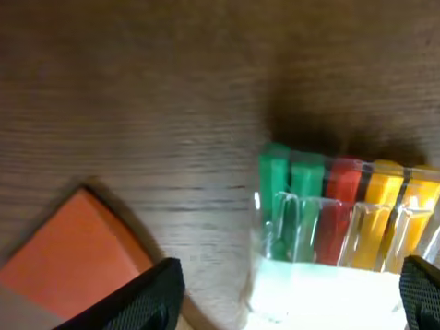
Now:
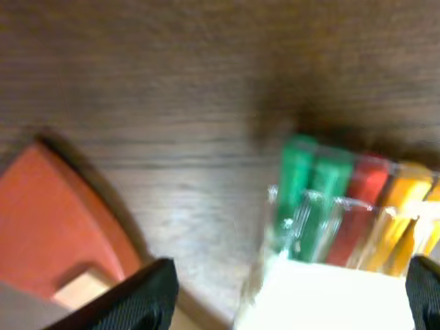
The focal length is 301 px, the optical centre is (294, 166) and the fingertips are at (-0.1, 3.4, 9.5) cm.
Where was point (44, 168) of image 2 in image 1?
[87, 211]
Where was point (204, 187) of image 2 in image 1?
[223, 227]
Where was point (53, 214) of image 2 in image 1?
[92, 251]
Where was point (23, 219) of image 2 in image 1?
[65, 255]
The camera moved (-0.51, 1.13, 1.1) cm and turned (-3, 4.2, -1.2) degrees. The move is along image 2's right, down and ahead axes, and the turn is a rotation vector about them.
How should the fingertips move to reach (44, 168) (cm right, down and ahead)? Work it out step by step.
In image 1: (87, 211)
Lens distortion: small, but the shift is too small to rely on once the turn is undone
Estimated depth ≈ 12.0 cm
Right of the camera = (x − centre x) × depth / focal length = (44 − 294) × 12.0 / 301 = -10.0 cm
Down from the camera = (y − centre y) × depth / focal length = (168 − 166) × 12.0 / 301 = 0.1 cm
From the fingertips = (right, down, depth) − fingertips = (-10.0, 0.1, 12.0) − (-0.1, 3.4, 9.5) = (-9.9, -3.3, 2.5) cm
If I closed now, would that point be between the fingertips? no
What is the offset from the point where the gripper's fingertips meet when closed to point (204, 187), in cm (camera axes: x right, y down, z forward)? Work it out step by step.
In image 1: (223, 227)
Lens distortion: small
Corrected for the turn = (223, 227) rotated by (3, -4.2, 1.2) degrees = (199, 210)
Disparity in y = 210 − 187 = 23 px
Pixels from centre = 210 − 166 = 44 px
Depth = (focal length × move down − pixels from centre × move ahead) / disparity = (301 × 1.13 − 44 × 1.1) / 23 = (340.13 − 48.4) / 23 = 291.73 / 23 = 12.7 cm
Right of the camera = (x − centre x) × depth / focal length = (204 − 294) × 12.7 / 301 = -3.8 cm
Down from the camera = (y − centre y) × depth / focal length = (187 − 166) × 12.7 / 301 = 0.9 cm
From the fingertips = (right, down, depth) − fingertips = (-3.8, 0.9, 12.7) − (-0.1, 3.4, 9.5) = (-3.7, -2.5, 3.2) cm
If I closed now, would that point be between the fingertips? no
